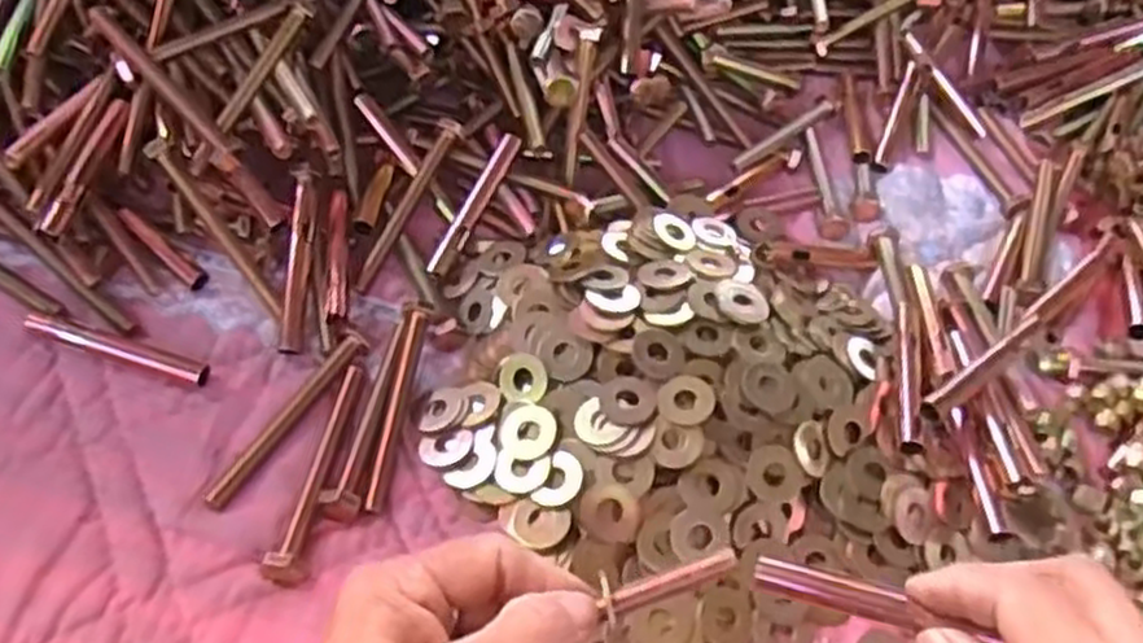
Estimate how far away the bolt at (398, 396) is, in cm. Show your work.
Endpoints: (421, 306), (370, 512)
Physical size ≈ 9.6 cm
Apparent size = √((421 − 370)² + (512 − 306)²) = 212 px
Focal length ≈ 960 px
Depth = focal length × physical size ÷ apparent size = 960 × 9.6 ÷ 212 = 43.5 cm
